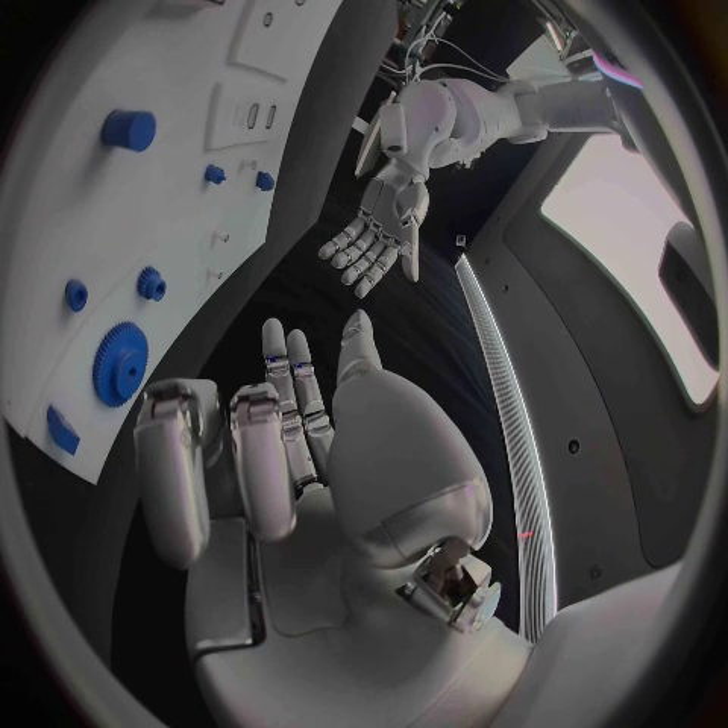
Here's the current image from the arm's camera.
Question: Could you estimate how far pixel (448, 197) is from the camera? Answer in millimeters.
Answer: 2457

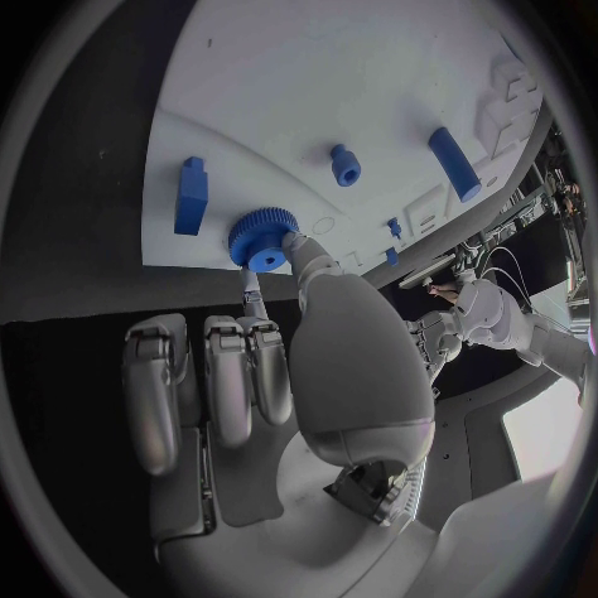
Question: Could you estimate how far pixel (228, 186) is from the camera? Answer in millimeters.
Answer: 82

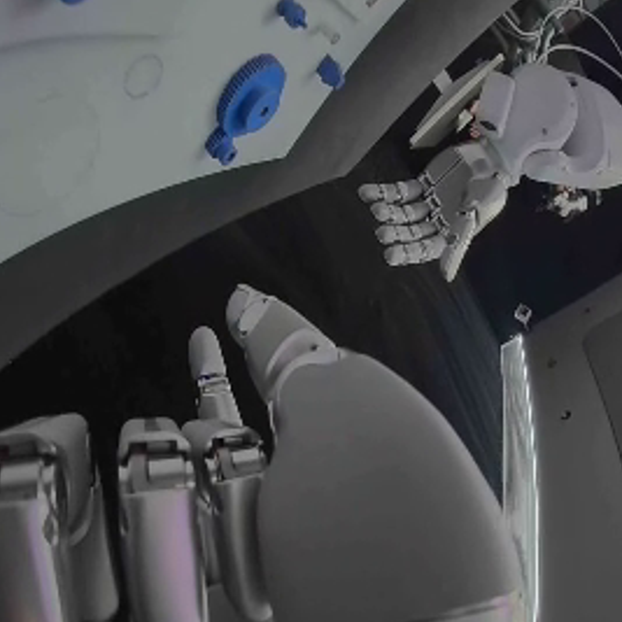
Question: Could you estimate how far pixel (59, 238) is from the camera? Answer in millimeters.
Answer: 165

